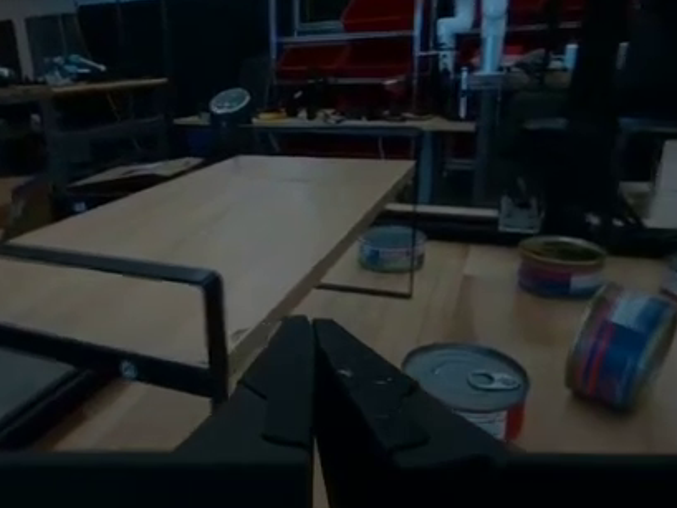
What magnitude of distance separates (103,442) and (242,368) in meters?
0.212

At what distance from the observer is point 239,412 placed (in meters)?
0.065

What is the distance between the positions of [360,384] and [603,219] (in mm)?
710

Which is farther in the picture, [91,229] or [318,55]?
[318,55]

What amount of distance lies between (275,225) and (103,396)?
0.202 metres

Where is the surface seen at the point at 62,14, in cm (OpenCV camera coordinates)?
(-219.2, -191.1, 399.6)

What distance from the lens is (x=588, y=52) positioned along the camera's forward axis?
635 mm

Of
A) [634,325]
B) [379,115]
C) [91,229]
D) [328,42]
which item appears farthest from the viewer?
[328,42]

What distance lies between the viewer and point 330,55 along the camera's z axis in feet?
12.350

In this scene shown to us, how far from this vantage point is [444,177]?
3.067m

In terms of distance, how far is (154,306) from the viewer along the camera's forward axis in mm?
226

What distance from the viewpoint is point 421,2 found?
358.8 cm

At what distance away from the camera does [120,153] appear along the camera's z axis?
3.381m

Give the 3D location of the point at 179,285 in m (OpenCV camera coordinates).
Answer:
(-0.076, 0.015, 0.249)

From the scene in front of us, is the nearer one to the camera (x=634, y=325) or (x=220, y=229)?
(x=220, y=229)

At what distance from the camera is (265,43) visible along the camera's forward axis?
382.6 cm

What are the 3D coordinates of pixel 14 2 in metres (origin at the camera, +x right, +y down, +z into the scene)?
(-2.576, -2.008, 3.948)

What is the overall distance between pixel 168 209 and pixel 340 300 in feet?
0.819

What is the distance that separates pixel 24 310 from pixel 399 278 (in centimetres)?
46.3

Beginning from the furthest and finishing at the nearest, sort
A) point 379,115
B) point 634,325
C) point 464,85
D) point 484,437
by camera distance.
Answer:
point 379,115, point 464,85, point 634,325, point 484,437

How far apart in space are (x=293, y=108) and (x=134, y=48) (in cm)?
161.8

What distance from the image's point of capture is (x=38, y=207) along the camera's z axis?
300.9 centimetres

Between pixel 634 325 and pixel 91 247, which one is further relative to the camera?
pixel 634 325
